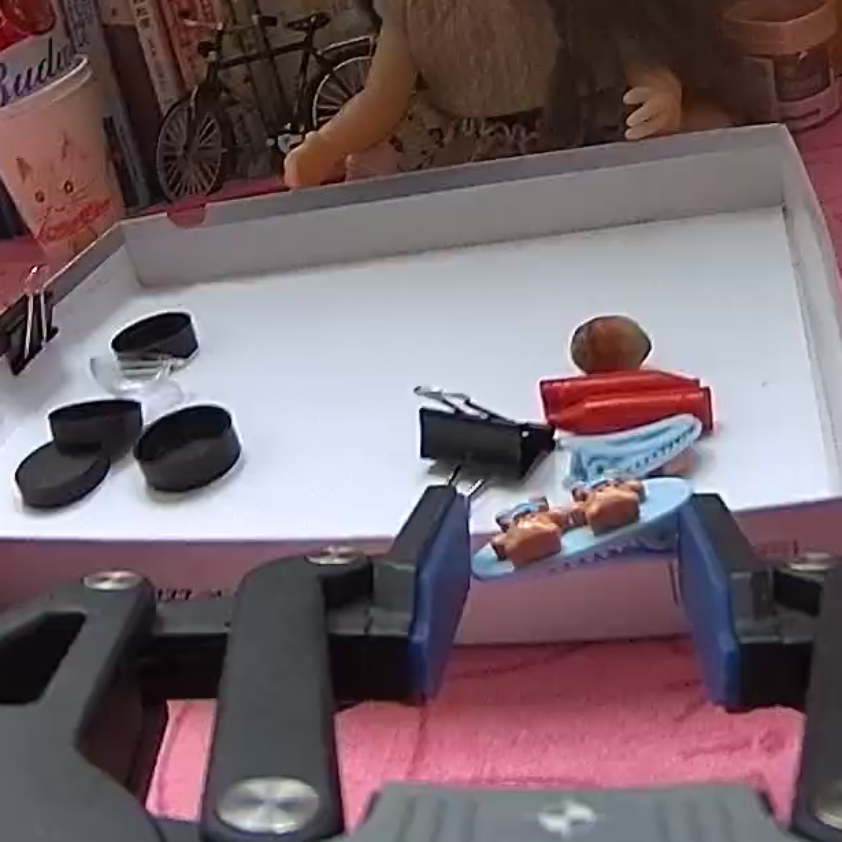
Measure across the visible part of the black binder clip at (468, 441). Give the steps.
Real size ≈ 3.5 cm
Edges: (419, 424), (535, 466)
Apparent size = sqrt((535 - 419)^2 + (466 - 424)^2) = 123 px
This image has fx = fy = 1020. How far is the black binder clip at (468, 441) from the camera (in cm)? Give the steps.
Distance = focal length * real size / apparent size = 1020 * 3.5 / 123 = 29.0 cm
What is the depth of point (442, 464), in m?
0.286
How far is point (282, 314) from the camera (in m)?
0.396
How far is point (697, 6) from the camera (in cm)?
42.7
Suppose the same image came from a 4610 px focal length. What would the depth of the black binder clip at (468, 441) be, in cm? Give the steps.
Distance = focal length * real size / apparent size = 4610 * 3.5 / 123 = 131.2 cm
